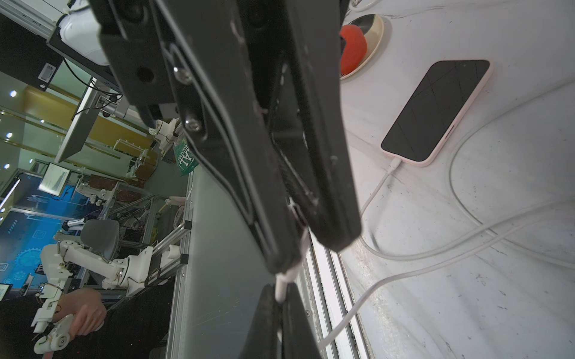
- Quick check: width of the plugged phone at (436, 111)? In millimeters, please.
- 81 mm
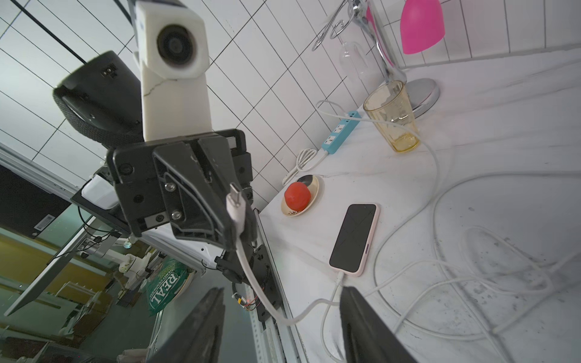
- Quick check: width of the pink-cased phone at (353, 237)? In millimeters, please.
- 73 mm
